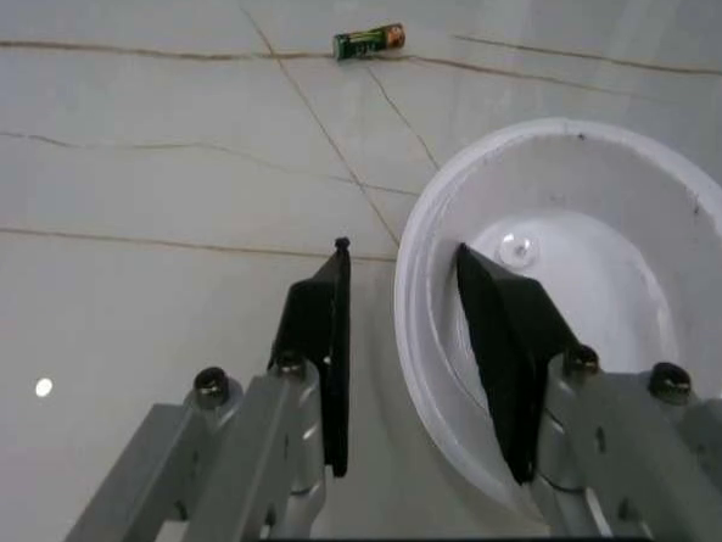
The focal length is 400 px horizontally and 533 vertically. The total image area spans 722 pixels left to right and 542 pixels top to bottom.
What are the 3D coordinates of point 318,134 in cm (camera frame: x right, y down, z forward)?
(-1.9, -4.6, 17.8)

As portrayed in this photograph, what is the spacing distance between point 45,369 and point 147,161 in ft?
0.238

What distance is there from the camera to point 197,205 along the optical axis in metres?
0.149

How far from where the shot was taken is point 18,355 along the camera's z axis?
0.112 metres

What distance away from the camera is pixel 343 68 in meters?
0.210

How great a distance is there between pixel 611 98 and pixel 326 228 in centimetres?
18.2

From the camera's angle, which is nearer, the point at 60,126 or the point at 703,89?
the point at 60,126

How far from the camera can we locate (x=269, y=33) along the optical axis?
223 millimetres

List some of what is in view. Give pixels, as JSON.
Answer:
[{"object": "white lid", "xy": [611, 296]}]

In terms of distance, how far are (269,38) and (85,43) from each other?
0.092 meters

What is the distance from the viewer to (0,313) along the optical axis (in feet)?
0.388

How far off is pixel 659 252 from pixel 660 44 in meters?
0.186

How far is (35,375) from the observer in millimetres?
110

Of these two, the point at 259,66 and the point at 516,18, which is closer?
the point at 259,66

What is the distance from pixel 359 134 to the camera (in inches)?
7.11

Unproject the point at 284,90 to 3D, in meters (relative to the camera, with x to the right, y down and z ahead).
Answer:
(-0.037, -0.067, 0.194)

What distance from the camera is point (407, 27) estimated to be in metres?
0.243

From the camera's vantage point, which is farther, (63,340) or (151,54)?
(151,54)
